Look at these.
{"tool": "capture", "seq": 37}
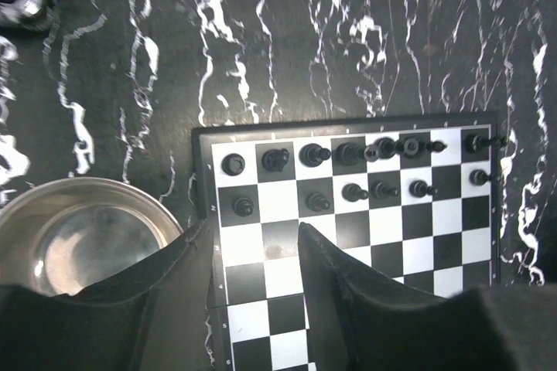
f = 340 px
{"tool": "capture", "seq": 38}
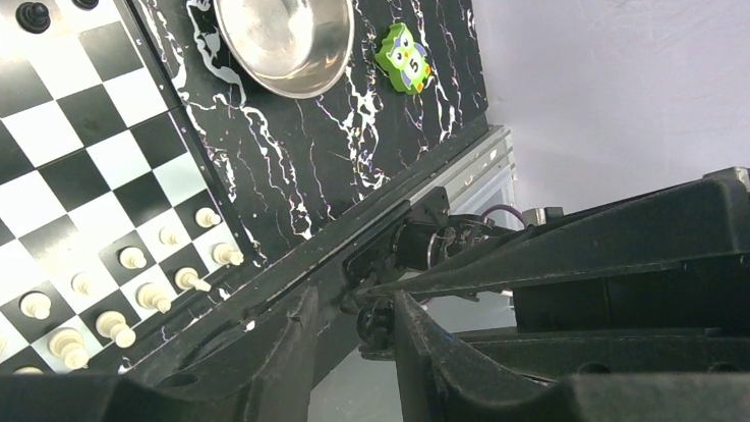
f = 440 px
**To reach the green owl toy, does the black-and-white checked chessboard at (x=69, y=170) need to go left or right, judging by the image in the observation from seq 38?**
Right

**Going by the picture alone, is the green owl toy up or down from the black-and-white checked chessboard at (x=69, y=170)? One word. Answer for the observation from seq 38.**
Up

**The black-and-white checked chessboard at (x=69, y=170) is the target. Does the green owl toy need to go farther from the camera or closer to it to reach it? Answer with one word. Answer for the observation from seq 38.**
Closer

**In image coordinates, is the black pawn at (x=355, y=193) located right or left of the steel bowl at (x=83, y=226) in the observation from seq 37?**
Right

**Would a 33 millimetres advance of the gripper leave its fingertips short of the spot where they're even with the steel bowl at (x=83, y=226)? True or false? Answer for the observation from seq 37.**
True

